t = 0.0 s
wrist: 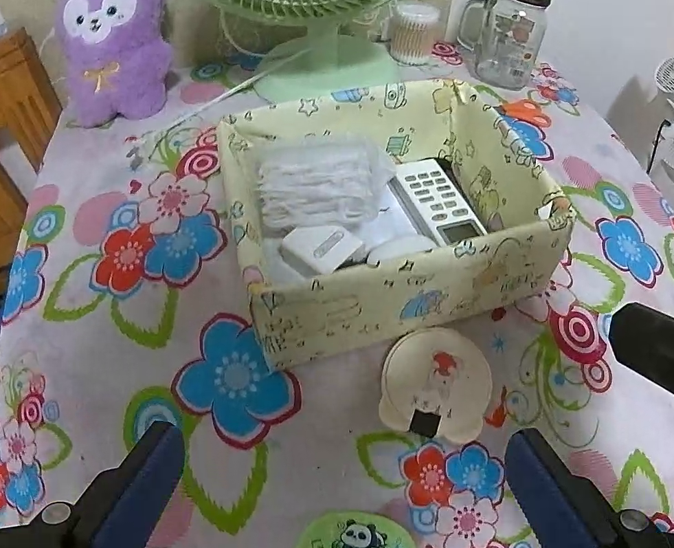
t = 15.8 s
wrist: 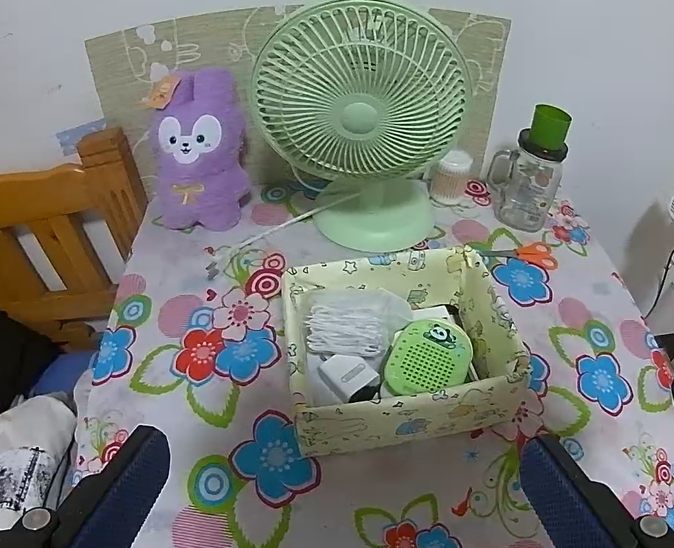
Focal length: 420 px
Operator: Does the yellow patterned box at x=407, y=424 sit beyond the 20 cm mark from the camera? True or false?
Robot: True.
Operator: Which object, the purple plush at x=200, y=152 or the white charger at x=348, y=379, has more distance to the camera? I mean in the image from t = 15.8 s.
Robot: purple plush
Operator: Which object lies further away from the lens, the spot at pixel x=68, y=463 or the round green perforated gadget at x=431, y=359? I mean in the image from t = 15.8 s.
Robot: spot at pixel x=68, y=463
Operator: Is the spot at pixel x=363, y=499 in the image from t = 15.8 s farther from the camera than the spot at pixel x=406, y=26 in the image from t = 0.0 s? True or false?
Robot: False.
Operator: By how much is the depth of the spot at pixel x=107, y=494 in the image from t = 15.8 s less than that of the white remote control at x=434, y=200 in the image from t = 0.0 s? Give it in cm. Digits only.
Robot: 24.5
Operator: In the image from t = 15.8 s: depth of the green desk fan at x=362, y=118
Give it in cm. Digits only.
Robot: 37.1
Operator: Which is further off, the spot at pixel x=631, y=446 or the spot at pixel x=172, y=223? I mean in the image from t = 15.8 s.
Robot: spot at pixel x=172, y=223
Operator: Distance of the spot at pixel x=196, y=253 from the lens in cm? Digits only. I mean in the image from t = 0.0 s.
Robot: 32.4
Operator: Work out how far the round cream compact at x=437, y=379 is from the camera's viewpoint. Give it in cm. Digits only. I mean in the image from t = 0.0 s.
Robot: 26.1
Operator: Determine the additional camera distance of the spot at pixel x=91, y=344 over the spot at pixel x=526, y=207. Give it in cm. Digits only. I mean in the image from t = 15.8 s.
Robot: 28.9
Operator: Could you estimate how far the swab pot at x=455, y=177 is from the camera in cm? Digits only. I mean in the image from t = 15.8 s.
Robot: 59.1
